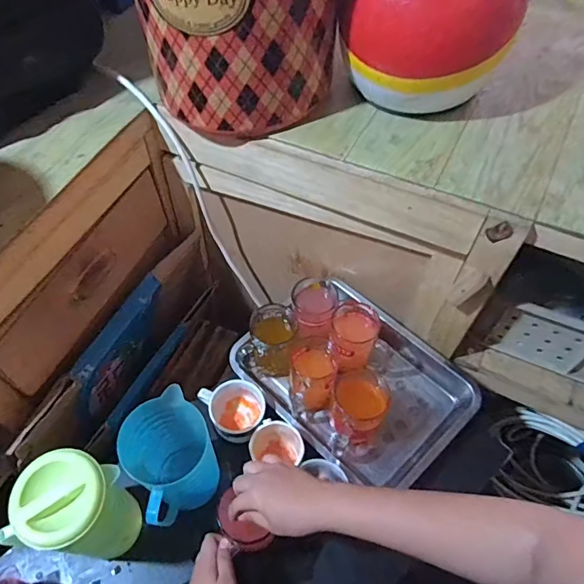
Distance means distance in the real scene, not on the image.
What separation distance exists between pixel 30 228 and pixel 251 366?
392 mm

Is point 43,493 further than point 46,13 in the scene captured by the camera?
No

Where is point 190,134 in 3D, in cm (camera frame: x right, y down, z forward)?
(-16.1, -24.2, 74.7)

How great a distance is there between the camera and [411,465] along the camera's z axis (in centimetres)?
70.7

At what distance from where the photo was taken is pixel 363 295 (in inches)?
34.23

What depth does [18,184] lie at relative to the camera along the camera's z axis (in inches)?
25.75

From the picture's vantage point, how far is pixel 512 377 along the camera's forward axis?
2.809ft

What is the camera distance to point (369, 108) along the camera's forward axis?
730mm

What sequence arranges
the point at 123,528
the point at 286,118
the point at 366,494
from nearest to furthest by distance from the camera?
the point at 366,494 → the point at 123,528 → the point at 286,118

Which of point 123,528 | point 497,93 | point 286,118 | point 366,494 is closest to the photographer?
point 366,494

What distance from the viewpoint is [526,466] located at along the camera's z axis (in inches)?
43.49

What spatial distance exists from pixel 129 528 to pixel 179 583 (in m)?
0.109

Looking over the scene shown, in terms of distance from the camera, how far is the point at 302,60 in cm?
64.6

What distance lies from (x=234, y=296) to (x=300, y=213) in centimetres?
32.0

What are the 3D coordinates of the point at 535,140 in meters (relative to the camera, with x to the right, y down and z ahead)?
(0.321, -0.199, 0.696)

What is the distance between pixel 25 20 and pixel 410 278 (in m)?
0.662

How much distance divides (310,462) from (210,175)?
0.492 metres

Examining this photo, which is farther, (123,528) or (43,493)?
(123,528)

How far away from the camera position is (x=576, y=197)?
635mm

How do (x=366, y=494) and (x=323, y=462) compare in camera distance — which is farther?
(x=323, y=462)

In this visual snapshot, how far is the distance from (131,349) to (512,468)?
89.8cm

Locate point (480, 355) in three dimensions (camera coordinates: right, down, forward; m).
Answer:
(0.326, 0.115, 0.866)

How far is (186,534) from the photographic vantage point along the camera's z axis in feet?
2.167
